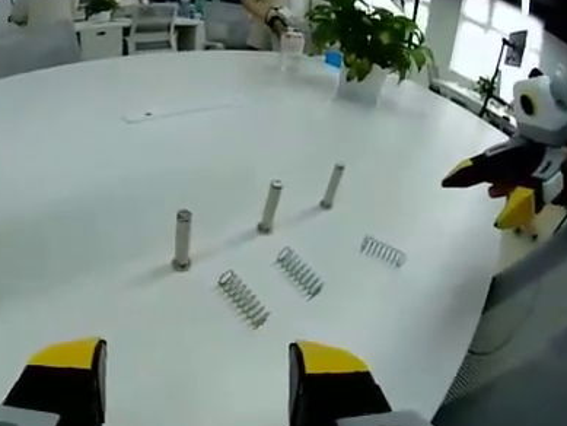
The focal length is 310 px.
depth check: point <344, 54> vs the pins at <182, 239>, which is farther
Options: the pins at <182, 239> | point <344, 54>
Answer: point <344, 54>
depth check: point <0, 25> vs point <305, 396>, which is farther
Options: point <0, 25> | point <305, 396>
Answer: point <0, 25>
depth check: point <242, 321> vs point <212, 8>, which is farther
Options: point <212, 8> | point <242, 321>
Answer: point <212, 8>
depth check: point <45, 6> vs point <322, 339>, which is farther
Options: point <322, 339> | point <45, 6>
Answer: point <45, 6>
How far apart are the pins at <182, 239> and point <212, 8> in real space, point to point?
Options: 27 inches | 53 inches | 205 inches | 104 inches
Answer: 104 inches
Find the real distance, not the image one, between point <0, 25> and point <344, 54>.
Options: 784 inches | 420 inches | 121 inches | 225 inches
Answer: 225 inches
